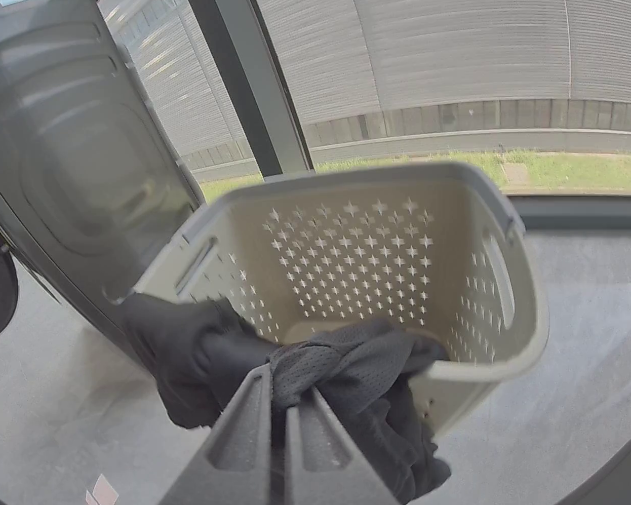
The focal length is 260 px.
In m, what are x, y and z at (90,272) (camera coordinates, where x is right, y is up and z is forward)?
(-0.412, -0.046, 0.380)

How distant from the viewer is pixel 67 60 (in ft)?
0.895

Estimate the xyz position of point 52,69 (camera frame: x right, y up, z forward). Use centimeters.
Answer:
(-45.7, 32.4, 25.3)

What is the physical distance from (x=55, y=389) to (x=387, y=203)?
107.9 cm

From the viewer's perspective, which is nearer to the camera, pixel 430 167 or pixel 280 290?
pixel 430 167

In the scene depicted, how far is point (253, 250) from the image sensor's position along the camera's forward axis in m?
0.464

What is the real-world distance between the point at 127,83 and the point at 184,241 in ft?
1.385

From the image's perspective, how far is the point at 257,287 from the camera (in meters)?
0.489

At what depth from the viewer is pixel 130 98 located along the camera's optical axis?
0.420 meters

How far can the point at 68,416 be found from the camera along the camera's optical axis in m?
0.477

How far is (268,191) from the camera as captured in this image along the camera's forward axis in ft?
1.277

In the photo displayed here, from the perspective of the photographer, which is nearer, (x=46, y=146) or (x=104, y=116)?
(x=46, y=146)

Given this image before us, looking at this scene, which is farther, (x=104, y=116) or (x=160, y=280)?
(x=104, y=116)

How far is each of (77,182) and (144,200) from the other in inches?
6.06

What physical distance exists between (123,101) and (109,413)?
2.472ft

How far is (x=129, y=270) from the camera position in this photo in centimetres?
46.1

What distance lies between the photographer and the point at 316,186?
368 mm
